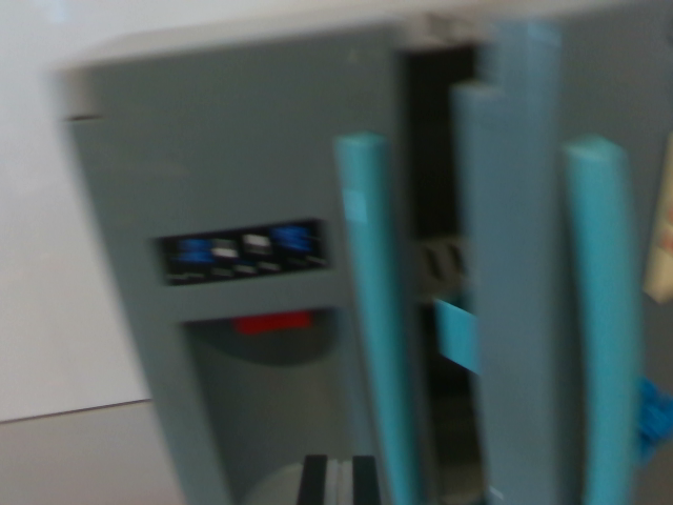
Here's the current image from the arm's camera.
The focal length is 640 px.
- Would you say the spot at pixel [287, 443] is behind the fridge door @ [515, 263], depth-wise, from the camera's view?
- Yep
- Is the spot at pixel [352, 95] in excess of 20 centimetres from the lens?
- Yep
